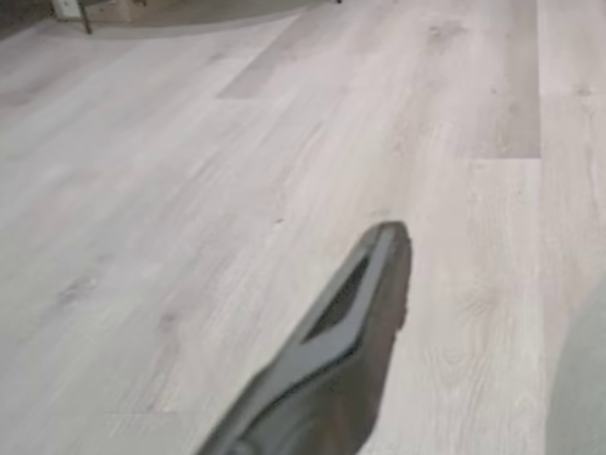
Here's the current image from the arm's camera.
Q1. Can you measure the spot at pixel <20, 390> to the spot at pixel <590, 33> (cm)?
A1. 155.1 cm

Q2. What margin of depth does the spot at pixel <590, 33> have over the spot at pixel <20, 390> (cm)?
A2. 83.7 cm

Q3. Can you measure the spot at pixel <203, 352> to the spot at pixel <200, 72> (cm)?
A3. 109.5 cm

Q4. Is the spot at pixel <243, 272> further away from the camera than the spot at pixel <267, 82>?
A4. no

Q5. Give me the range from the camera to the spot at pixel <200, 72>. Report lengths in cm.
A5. 196.8 cm

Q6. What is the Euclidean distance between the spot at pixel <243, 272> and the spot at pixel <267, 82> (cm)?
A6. 79.5 cm

